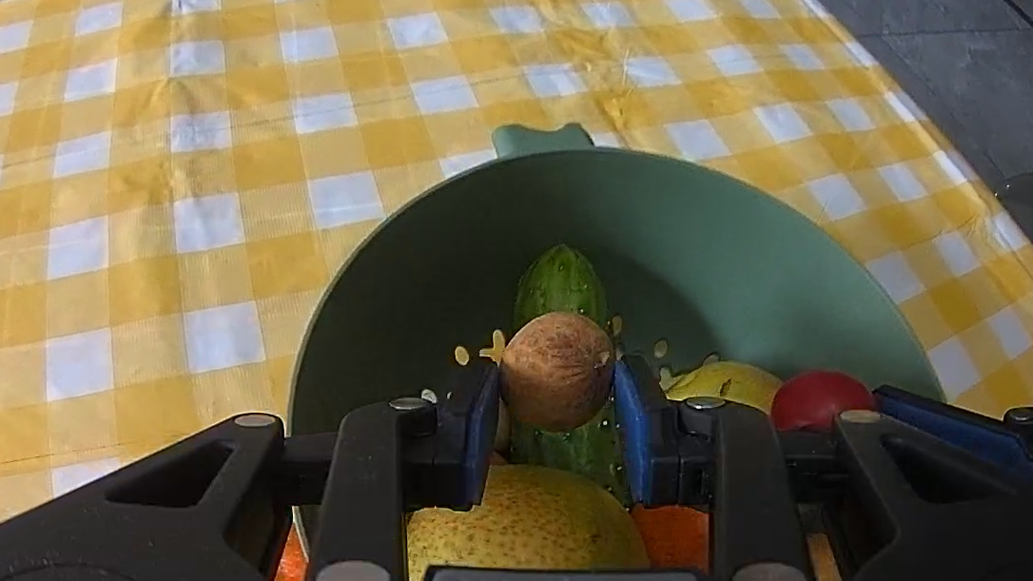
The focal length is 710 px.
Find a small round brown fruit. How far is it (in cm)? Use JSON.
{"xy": [557, 361], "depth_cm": 14.6}
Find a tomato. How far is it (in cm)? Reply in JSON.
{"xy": [810, 400], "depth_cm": 17.0}
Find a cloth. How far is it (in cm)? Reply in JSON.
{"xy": [82, 216], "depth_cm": 25.9}
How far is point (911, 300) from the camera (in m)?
0.327
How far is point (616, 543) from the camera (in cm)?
14.1
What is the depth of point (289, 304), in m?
0.260
